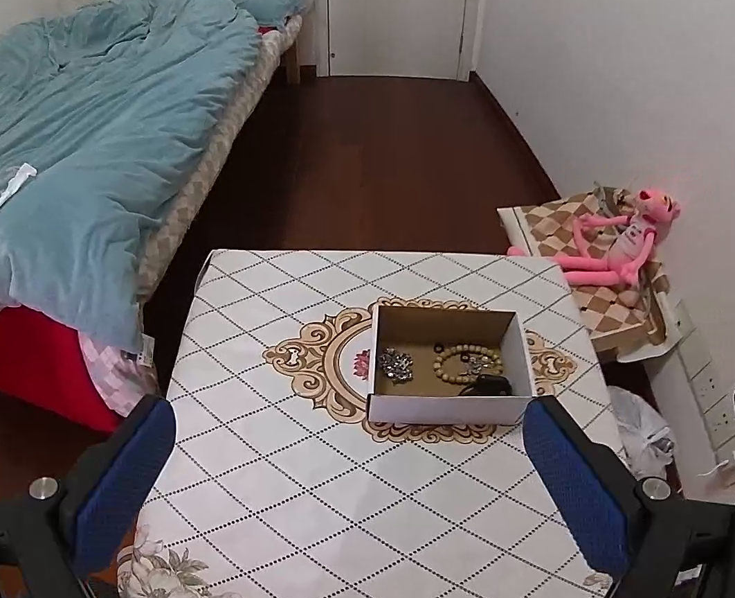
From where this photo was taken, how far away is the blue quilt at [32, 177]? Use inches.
About 19.1 inches.
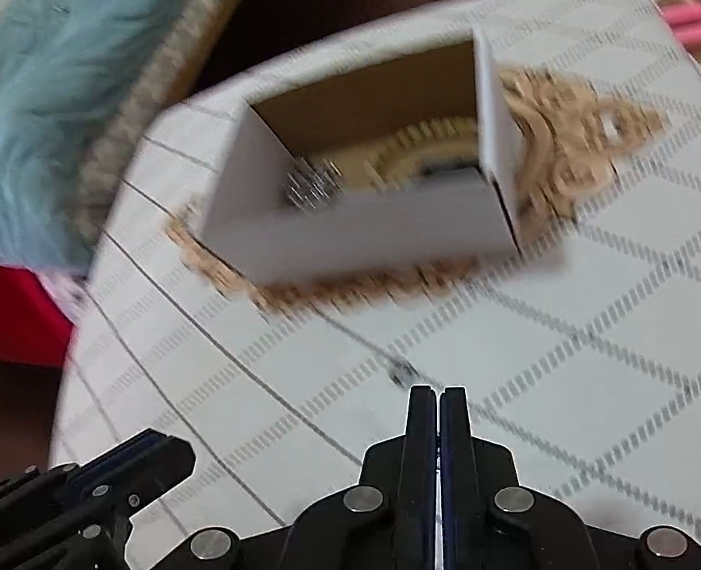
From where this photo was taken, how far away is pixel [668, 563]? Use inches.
About 2.1 inches.
